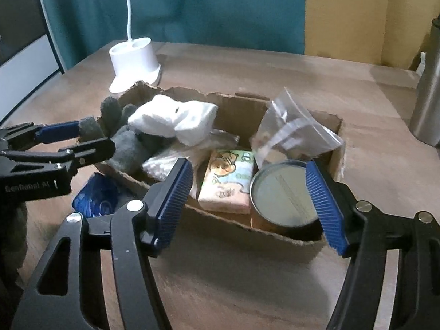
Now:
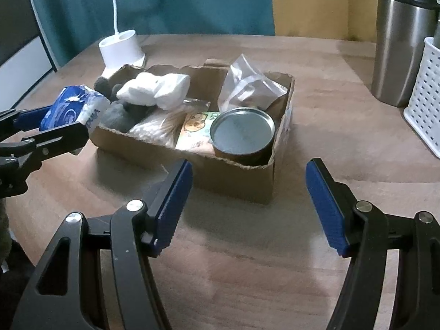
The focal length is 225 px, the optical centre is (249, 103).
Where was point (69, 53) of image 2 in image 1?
[78, 55]
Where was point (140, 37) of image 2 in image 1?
[155, 44]
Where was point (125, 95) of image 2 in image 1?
[138, 123]
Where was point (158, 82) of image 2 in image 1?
[180, 112]
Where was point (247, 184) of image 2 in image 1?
[290, 252]
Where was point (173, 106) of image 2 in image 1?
[197, 142]
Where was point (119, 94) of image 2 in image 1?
[131, 121]
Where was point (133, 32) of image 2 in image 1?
[148, 40]
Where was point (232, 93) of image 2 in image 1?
[274, 137]
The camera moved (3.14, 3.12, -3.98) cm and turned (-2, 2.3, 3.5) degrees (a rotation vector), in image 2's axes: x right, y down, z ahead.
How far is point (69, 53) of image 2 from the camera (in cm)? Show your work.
Same point in image 1: (78, 55)
Lens distortion: too large to triangulate
Depth by eye ≈ 55.9 cm
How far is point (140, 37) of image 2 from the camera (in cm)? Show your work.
Same point in image 1: (155, 44)
Lens distortion: too large to triangulate
Depth by eye ≈ 58.4 cm
